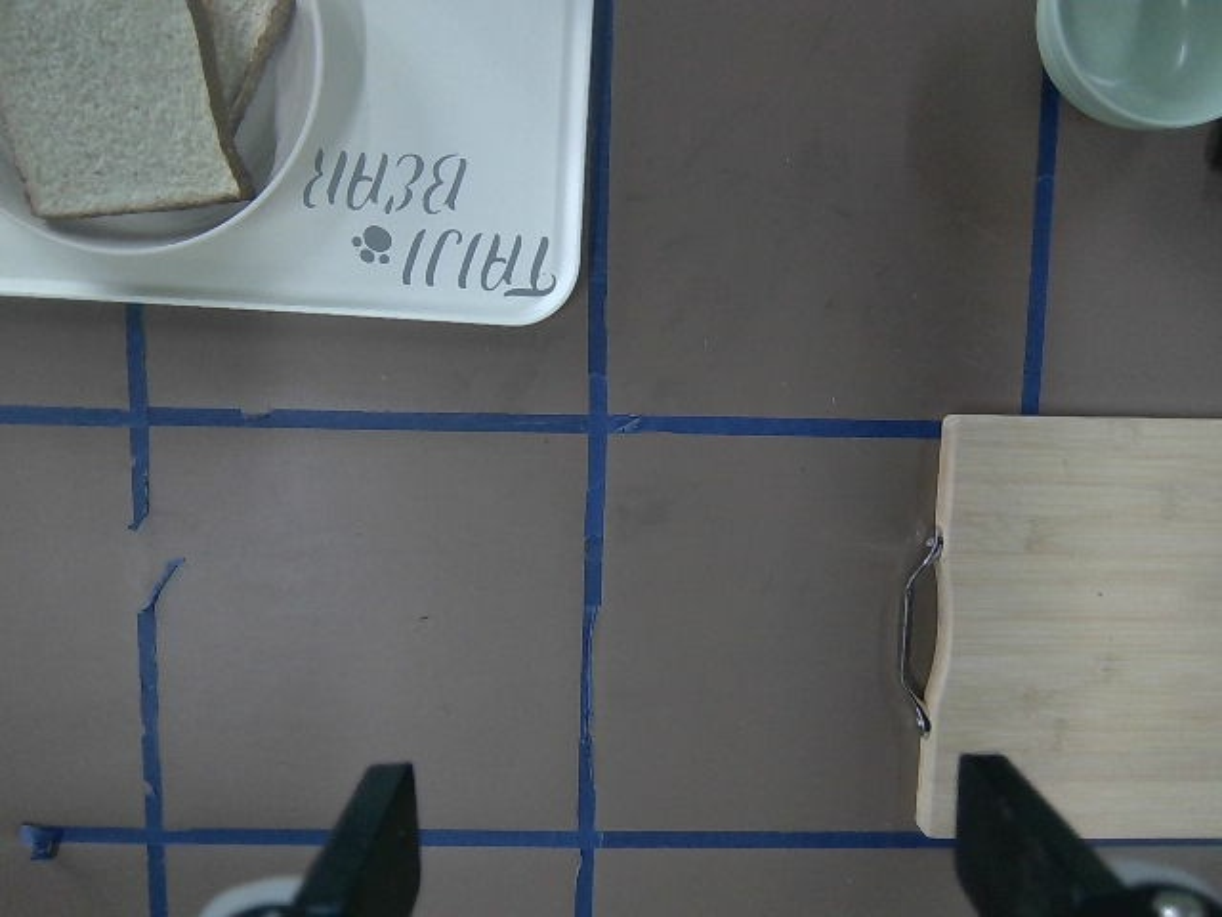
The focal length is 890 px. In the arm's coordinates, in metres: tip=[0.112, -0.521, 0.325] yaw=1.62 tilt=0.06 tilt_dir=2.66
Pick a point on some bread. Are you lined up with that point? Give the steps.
Bread: pixel (111, 109)
Going straight down, the gripper lands at: (620, 530)
Gap right in the picture ≈ -0.237 m
Gap up in the picture ≈ 0.214 m
Picture right, in the arm's axes = (cos(yaw), sin(yaw)) = (cos(1.62), sin(1.62)) = (-0.049, 0.999)
Picture up, in the arm's axes = (-sin(yaw), cos(yaw)) = (-0.999, -0.049)
Move = gap right * picture right + gap up * picture up = -0.237 * (-0.049, 0.999) + 0.214 * (-0.999, -0.049) = (-0.202, -0.247) m
New position = tip + move = (0.112, -0.521) + (-0.202, -0.247) = (-0.090, -0.768) m
Distance to move = sqrt((-0.202)^2 + (-0.247)^2) = 0.319 m
Lined up (within 0.02 m)? 0.319 >= 0.02, so no
